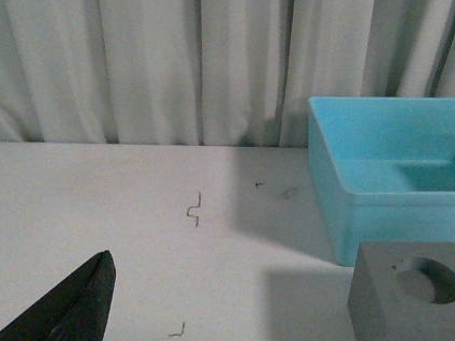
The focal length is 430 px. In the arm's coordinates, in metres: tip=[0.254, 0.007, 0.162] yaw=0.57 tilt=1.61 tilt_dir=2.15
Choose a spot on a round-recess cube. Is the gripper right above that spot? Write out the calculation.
Round-recess cube: at (417, 328)
Going straight down, the gripper lands: below the picture
Error right in the picture ≈ 0.121 m
Error up in the picture ≈ 0.131 m
Picture right, in the arm's axes = (cos(yaw), sin(yaw)) = (cos(0.57), sin(0.57)) = (0.842, 0.540)
Picture up, in the arm's axes = (-sin(yaw), cos(yaw)) = (-0.540, 0.842)
Move = error right * picture right + error up * picture up = 0.121 * (0.842, 0.540) + 0.131 * (-0.540, 0.842) = (0.031, 0.176) m
Target = tip + move = (0.254, 0.007) + (0.031, 0.176) = (0.285, 0.183) m
Distance to move = sqrt(0.031^2 + 0.176^2) = 0.179 m
Lined up (within 0.02 m)? 0.179 >= 0.02, so no
